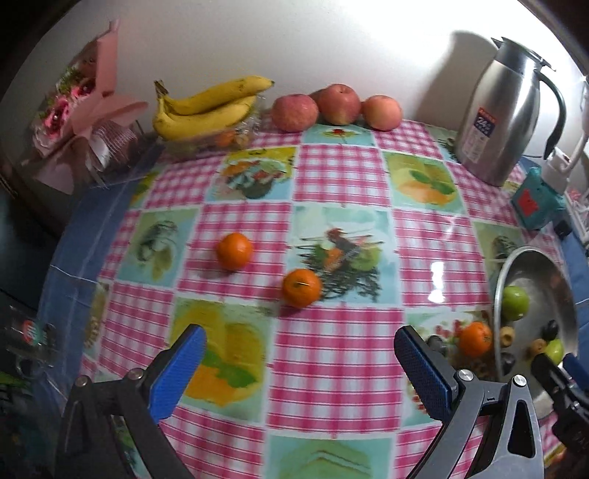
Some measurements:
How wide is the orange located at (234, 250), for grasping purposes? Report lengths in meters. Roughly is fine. Maybe 0.04 m.
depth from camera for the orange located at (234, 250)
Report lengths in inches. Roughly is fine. Close to 9 in.
